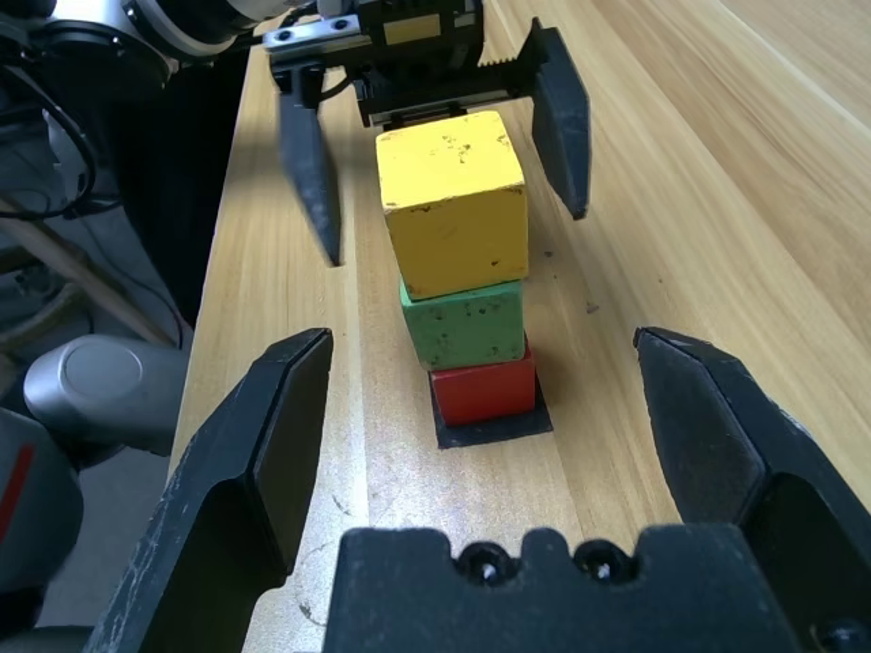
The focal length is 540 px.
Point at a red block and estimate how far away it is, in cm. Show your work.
Location: (479, 393)
Edges: (438, 405), (534, 374)
Apparent size = √((534 − 438)² + (405 − 374)²) = 101 px
Physical size ≈ 4.0 cm
Depth = focal length × physical size / apparent size = 540 × 4.0 / 101 = 21.4 cm
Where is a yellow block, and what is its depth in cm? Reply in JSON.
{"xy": [452, 176], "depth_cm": 14.9}
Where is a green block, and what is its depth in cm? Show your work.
Location: (472, 327)
Edges: (407, 325), (521, 325)
Apparent size = 521 − 407 = 114 px
Physical size ≈ 3.9 cm
Depth = focal length × physical size / apparent size = 540 × 3.9 / 114 = 18.5 cm
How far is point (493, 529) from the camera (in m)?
0.201
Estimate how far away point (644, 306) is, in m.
0.256
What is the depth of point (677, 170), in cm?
31.3
